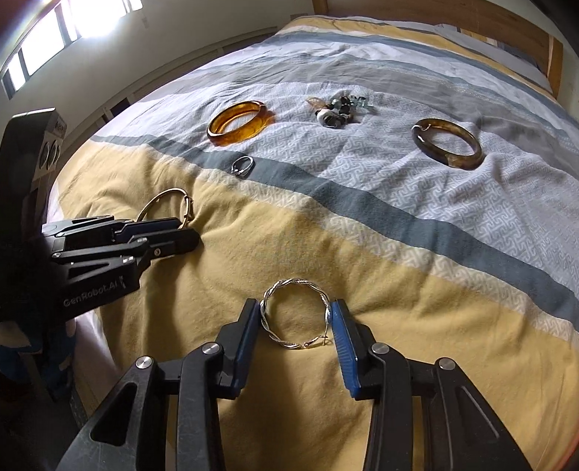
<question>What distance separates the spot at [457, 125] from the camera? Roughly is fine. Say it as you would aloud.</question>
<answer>one hundred seventy-five millimetres</answer>
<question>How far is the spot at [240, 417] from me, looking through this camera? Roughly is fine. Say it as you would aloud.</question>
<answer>seventy-six millimetres</answer>
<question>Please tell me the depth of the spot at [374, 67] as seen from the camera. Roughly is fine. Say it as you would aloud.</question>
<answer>three hundred twenty millimetres</answer>
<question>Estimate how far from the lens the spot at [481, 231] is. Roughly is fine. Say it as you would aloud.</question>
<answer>one hundred nine millimetres</answer>
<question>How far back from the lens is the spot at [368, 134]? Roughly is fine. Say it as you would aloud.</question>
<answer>one hundred eighty-five millimetres</answer>
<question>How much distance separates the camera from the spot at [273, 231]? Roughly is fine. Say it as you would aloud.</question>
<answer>one hundred thirty-nine millimetres</answer>
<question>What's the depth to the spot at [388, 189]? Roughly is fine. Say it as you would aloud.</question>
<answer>one hundred forty-three millimetres</answer>
